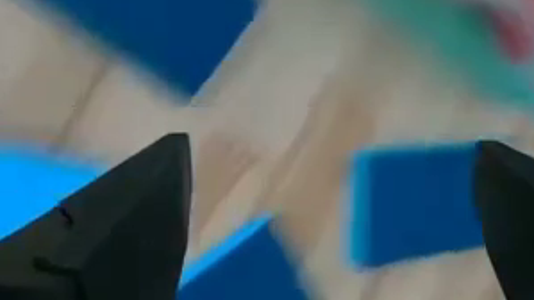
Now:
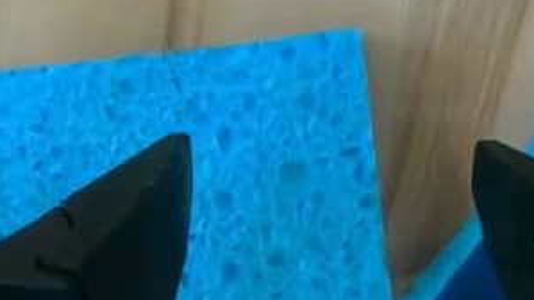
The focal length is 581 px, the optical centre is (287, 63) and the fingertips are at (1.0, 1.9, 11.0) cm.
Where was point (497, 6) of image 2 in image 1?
[221, 182]
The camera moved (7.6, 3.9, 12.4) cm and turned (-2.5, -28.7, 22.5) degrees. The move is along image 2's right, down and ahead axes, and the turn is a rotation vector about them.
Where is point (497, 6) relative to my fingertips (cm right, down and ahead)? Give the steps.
In image 1: (221, 182)
Lens distortion: small
With the camera's turn undone = (221, 182) rotated by (2.5, 28.7, -22.5) degrees = (568, 122)
Disparity in y = 122 - 6 = 116 px
Pixels from centre = 122 - 63 = 59 px
Depth = (focal length × move down - pixels from centre × move ahead) / disparity = (581 × 3.9 - 59 × 12.4) / 116 = (2265.9 - 731.6) / 116 = 1534.3 / 116 = 13.2 cm
Right of the camera = (x - centre x) × depth / focal length = (497 - 287) × 13.2 / 581 = 4.8 cm
Down from the camera = (y - centre y) × depth / focal length = (6 - 63) × 13.2 / 581 = -1.3 cm
Offset = (right, down, depth) - fingertips = (4.8, -1.3, 13.2) - (1.0, 1.9, 11.0) = (3.8, -3.2, 2.2) cm
Between the fingers? no
